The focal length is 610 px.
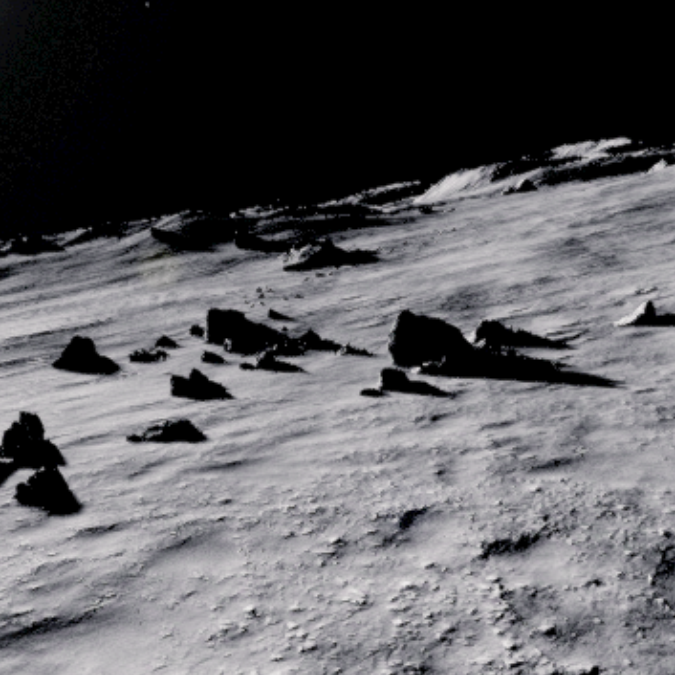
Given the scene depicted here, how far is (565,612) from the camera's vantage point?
4324 millimetres

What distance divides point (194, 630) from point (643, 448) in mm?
5891

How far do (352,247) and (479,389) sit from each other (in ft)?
187

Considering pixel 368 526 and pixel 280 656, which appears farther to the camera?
pixel 368 526

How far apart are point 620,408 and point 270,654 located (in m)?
7.53

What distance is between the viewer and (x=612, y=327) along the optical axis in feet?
54.0

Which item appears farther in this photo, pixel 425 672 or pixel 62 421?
pixel 62 421

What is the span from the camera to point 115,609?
180 inches

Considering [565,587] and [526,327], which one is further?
[526,327]

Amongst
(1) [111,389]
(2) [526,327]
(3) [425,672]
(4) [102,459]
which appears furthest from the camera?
(2) [526,327]

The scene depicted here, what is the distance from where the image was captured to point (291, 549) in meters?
5.50

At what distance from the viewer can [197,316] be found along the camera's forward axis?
106ft

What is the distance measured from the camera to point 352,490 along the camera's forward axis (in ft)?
22.8

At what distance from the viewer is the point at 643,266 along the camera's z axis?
26214 millimetres

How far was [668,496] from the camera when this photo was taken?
20.6 feet

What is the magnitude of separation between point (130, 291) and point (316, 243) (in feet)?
60.9

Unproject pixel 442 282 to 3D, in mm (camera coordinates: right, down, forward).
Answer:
(5012, -2639, 31352)

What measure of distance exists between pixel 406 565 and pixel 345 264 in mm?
48422

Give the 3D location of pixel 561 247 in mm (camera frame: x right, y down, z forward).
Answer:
(12578, -5016, 37333)

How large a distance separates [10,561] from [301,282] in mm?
38086

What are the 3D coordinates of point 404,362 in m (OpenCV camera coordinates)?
(1.52, 0.64, 14.97)

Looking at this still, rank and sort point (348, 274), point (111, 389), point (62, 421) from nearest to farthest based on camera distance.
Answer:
point (62, 421) → point (111, 389) → point (348, 274)

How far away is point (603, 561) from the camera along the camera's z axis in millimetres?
5034
